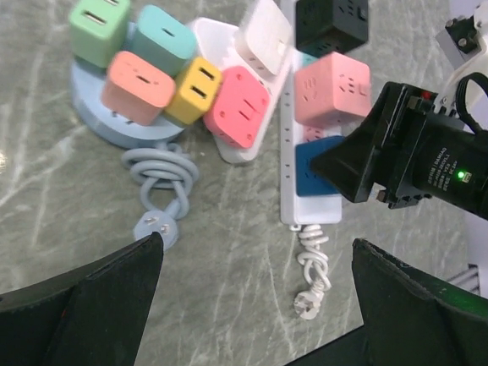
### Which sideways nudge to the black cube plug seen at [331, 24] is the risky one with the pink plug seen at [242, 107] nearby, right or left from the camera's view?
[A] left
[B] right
A

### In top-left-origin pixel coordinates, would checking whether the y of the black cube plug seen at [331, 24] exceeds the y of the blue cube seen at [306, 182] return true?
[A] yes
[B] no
B

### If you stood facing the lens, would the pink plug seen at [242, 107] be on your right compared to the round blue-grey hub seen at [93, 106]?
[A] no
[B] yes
A

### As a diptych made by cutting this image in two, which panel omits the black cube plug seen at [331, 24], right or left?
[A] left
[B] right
A

